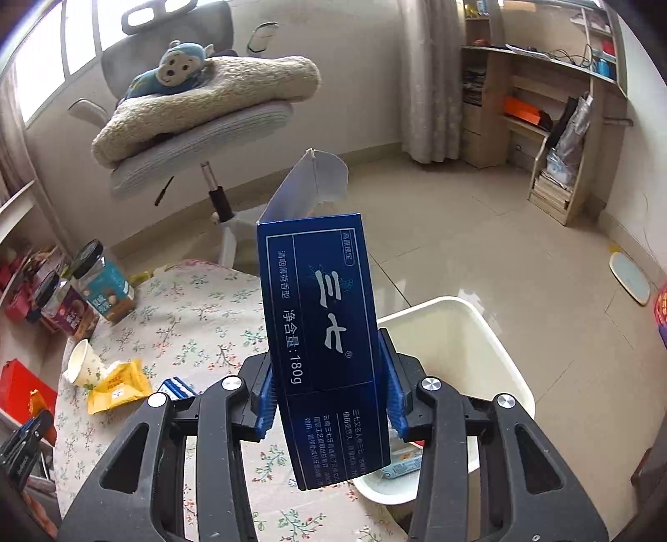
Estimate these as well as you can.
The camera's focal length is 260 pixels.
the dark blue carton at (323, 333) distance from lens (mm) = 87
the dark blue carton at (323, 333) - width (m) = 0.039
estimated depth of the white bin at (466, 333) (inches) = 13.0
